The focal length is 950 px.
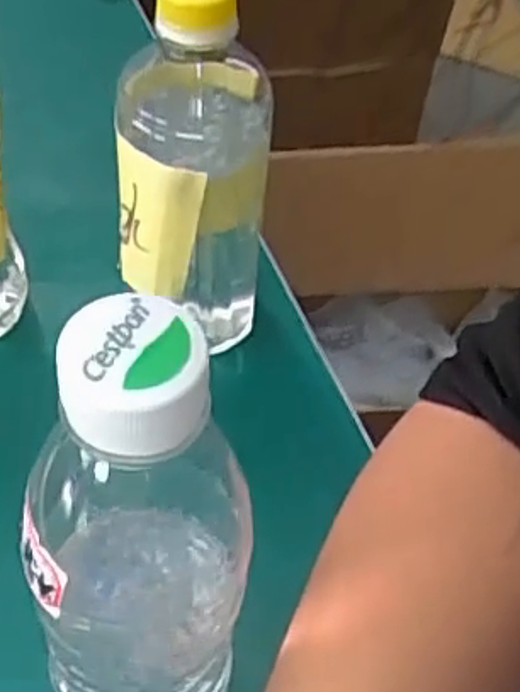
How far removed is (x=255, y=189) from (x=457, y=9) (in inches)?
31.22

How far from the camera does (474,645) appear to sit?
1.101 ft

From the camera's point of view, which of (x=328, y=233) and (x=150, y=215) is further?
(x=328, y=233)

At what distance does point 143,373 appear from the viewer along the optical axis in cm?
19.0

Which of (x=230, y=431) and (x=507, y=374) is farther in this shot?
(x=230, y=431)

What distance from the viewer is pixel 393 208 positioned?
3.690 ft

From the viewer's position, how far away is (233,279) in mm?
490

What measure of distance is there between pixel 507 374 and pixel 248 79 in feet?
0.559

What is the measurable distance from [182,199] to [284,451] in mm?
158

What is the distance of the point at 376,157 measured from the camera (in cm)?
108.3

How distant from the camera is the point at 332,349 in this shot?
4.240 feet

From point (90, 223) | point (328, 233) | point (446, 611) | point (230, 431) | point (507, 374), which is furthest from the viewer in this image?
point (328, 233)

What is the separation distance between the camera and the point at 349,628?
0.331 m

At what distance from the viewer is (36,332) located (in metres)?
0.493

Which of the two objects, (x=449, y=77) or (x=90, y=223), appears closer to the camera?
(x=90, y=223)

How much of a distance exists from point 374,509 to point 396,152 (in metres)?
0.780

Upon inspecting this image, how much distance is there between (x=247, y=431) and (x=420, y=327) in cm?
82.2

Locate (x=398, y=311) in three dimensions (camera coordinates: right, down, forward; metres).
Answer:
(0.177, -0.042, 1.260)

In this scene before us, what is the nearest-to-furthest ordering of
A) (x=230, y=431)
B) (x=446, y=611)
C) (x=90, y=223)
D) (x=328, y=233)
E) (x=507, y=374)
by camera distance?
(x=446, y=611), (x=507, y=374), (x=230, y=431), (x=90, y=223), (x=328, y=233)

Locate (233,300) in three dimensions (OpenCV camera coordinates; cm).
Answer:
(-1.4, -2.3, 49.3)

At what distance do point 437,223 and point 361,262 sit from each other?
96 mm

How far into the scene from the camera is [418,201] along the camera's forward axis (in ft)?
3.695

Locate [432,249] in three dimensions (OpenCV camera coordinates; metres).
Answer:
(0.202, -0.112, 1.169)
